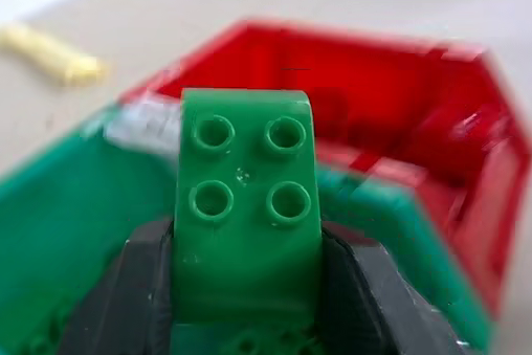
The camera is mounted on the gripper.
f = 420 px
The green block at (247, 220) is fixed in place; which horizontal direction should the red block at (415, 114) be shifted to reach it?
Left
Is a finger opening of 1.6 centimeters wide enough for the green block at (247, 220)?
No
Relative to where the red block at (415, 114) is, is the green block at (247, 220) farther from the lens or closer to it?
Closer
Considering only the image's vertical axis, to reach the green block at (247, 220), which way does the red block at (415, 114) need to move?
Down
